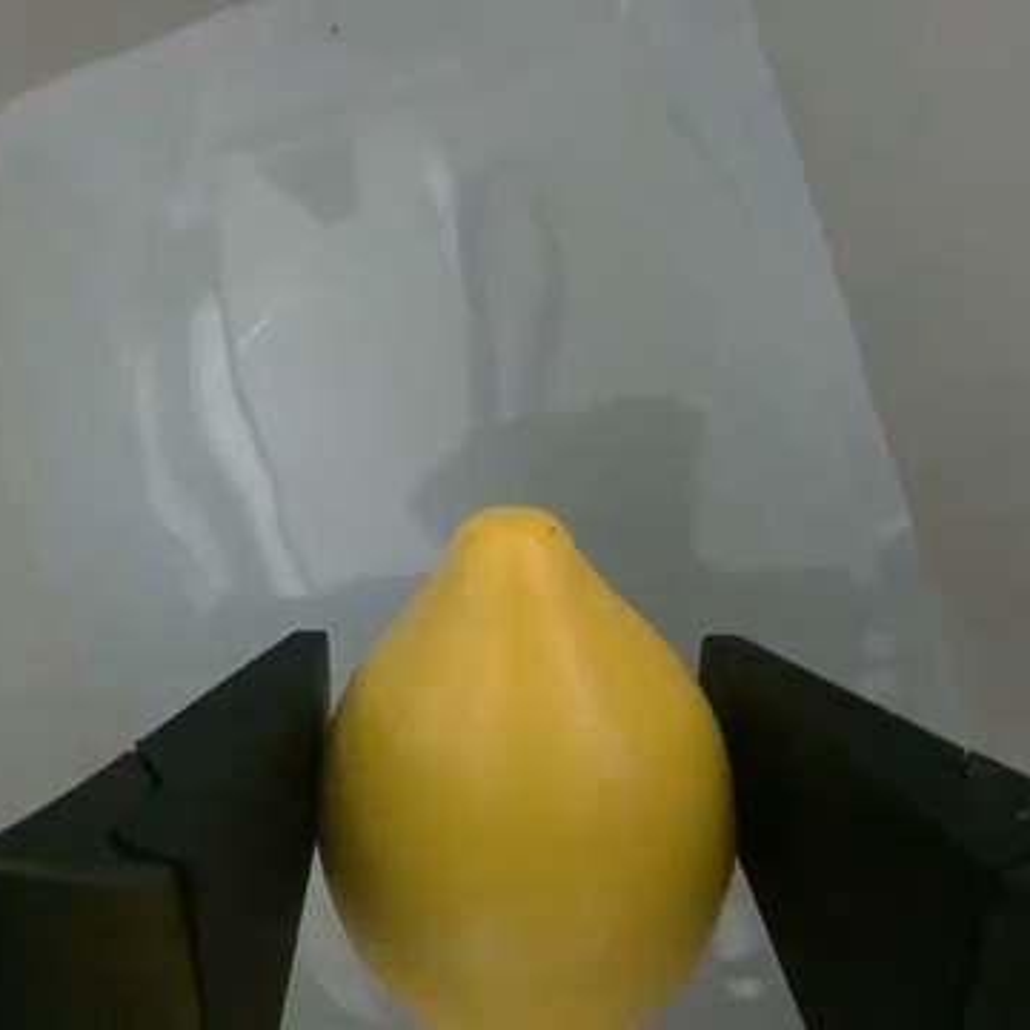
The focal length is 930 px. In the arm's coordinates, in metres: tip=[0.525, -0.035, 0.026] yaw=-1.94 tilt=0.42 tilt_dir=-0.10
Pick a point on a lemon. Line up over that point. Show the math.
Lemon: pixel (525, 771)
Going straight down, the gripper lands at: (530, 685)
Error right in the picture ≈ 0.001 m
Error up in the picture ≈ -0.004 m
Picture right, in the arm's axes = (cos(yaw), sin(yaw)) = (cos(-1.94), sin(-1.94)) = (-0.361, -0.933)
Picture up, in the arm's axes = (-sin(yaw), cos(yaw)) = (0.933, -0.361)
Move = error right * picture right + error up * picture up = 0.001 * (-0.361, -0.933) + (-0.004) * (0.933, -0.361) = (-0.004, 0.001) m
New position = tip + move = (0.525, -0.035) + (-0.004, 0.001) = (0.521, -0.034) m
Distance to move = sqrt((-0.004)^2 + 0.001^2) = 0.004 m
Lined up before the move (within 0.02 m)? 0.004 < 0.02, so yes
